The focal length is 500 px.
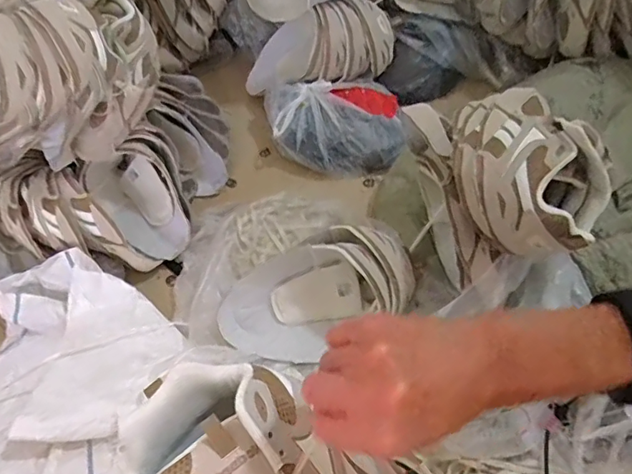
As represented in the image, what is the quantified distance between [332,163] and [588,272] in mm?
468

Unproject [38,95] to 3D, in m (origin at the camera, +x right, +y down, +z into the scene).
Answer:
(-0.362, -0.184, 0.650)

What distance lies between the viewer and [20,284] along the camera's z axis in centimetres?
77.3

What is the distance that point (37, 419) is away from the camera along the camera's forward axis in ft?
2.049

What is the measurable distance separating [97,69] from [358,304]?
1.619ft

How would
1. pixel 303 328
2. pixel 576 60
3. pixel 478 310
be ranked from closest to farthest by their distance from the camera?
pixel 478 310
pixel 303 328
pixel 576 60

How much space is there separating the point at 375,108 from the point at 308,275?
39.4 centimetres

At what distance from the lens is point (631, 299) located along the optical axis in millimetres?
254

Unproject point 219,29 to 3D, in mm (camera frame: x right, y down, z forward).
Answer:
(-221, -473, 1135)

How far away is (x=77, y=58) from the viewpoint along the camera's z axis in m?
0.643

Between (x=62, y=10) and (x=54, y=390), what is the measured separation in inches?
19.56

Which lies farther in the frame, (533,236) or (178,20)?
(178,20)

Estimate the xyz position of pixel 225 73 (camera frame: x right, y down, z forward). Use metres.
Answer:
(-0.207, -0.375, 1.141)

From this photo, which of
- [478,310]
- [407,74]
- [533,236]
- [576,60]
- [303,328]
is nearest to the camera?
[533,236]

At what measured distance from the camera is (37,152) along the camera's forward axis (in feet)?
2.666

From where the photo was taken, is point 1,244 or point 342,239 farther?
point 1,244

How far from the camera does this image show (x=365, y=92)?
0.952 metres

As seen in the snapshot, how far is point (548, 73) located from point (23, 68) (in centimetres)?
81.9

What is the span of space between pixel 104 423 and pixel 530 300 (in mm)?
573

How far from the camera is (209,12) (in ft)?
3.468

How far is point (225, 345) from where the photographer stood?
2.435ft

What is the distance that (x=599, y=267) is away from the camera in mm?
682
